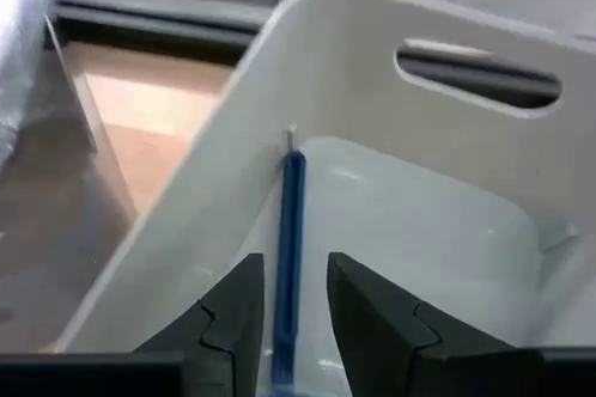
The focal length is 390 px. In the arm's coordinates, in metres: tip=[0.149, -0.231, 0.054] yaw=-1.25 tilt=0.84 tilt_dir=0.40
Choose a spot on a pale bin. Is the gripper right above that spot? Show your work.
Pale bin: at (460, 223)
Spot straight below the gripper: (302, 317)
Error right in the picture ≈ 0.073 m
Error up in the picture ≈ 0.042 m
Picture right, in the arm's axes = (cos(yaw), sin(yaw)) = (cos(-1.25), sin(-1.25)) = (0.315, -0.949)
Picture up, in the arm's axes = (-sin(yaw), cos(yaw)) = (0.949, 0.315)
Move = error right · picture right + error up · picture up = 0.073 · (0.315, -0.949) + 0.042 · (0.949, 0.315) = (0.063, -0.056) m
New position = tip + move = (0.149, -0.231) + (0.063, -0.056) = (0.212, -0.287) m
Length of the move = √(0.063² + (-0.056)²) = 0.084 m
Lined up (within 0.02 m)? 0.084 ≥ 0.02, so no
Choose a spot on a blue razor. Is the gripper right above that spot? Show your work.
Blue razor: at (292, 234)
Spot straight below the gripper: (302, 317)
Error right in the picture ≈ -0.003 m
Error up in the picture ≈ 0.035 m
Picture right, in the arm's axes = (cos(yaw), sin(yaw)) = (cos(-1.25), sin(-1.25)) = (0.315, -0.949)
Picture up, in the arm's axes = (-sin(yaw), cos(yaw)) = (0.949, 0.315)
Move = error right · picture right + error up · picture up = -0.003 · (0.315, -0.949) + 0.035 · (0.949, 0.315) = (0.032, 0.014) m
New position = tip + move = (0.149, -0.231) + (0.032, 0.014) = (0.181, -0.217) m
Length of the move = √(0.032² + 0.014²) = 0.035 m
Lined up (within 0.02 m)? 0.035 ≥ 0.02, so no
